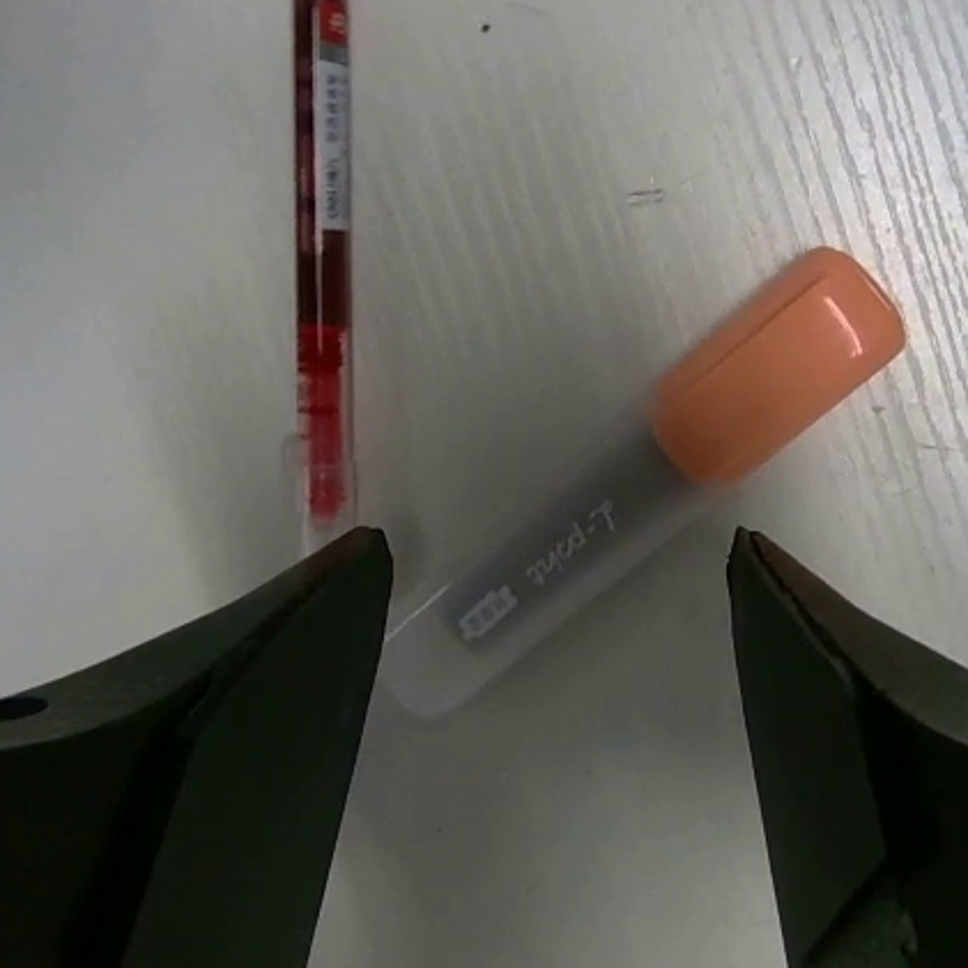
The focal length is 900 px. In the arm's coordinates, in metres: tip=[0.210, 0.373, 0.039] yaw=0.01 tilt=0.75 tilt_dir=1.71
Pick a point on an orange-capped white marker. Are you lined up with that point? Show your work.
Orange-capped white marker: at (642, 490)
Going straight down, the gripper lands at: (573, 530)
Offset right in the image ≈ 0.012 m
Offset up in the image ≈ 0.007 m
Image right, in the arm's axes = (cos(yaw), sin(yaw)) = (cos(0.01), sin(0.01)) = (1.000, 0.010)
Image up, in the arm's axes = (-sin(yaw), cos(yaw)) = (-0.010, 1.000)
Move = offset right × image right + offset up × image up = 0.012 × (1.000, 0.010) + 0.007 × (-0.010, 1.000) = (0.012, 0.007) m
New position = tip + move = (0.210, 0.373) + (0.012, 0.007) = (0.222, 0.380) m
Distance to move = √(0.012² + 0.007²) = 0.014 m
Lined up (within 0.02 m)? 0.014 < 0.02, so yes
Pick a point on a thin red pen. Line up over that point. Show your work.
Thin red pen: at (320, 233)
Going straight down, the gripper lands at: (573, 530)
Offset right in the image ≈ -0.047 m
Offset up in the image ≈ 0.053 m
Image right, in the arm's axes = (cos(yaw), sin(yaw)) = (cos(0.01), sin(0.01)) = (1.000, 0.010)
Image up, in the arm's axes = (-sin(yaw), cos(yaw)) = (-0.010, 1.000)
Move = offset right × image right + offset up × image up = -0.047 × (1.000, 0.010) + 0.053 × (-0.010, 1.000) = (-0.048, 0.053) m
New position = tip + move = (0.210, 0.373) + (-0.048, 0.053) = (0.162, 0.426) m
Distance to move = √((-0.048)² + 0.053²) = 0.072 m
Lined up already (within 0.02 m)? 0.072 ≥ 0.02, so no
